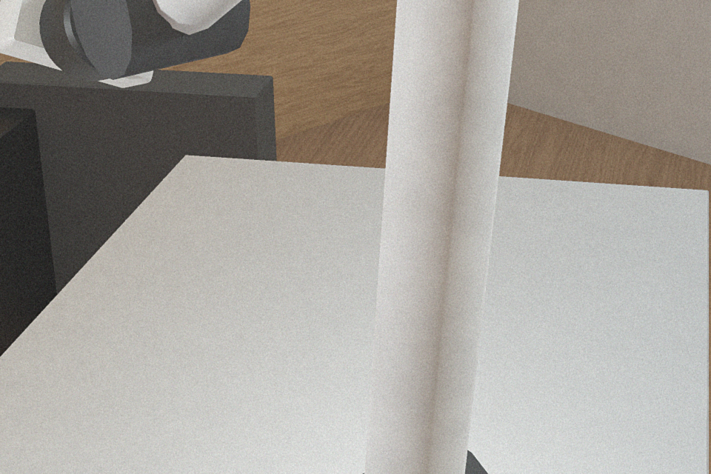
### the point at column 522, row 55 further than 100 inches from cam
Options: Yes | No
Yes

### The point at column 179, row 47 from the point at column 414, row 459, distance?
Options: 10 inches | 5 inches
10 inches

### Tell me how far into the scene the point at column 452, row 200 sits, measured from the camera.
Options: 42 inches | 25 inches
25 inches

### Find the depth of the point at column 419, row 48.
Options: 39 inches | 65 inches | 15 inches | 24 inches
24 inches

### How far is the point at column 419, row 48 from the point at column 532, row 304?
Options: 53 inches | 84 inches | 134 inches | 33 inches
33 inches

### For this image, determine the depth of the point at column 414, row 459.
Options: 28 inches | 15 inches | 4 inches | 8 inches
28 inches

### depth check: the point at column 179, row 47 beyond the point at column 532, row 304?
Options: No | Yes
No

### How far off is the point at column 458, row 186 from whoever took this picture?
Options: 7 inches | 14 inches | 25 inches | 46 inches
25 inches

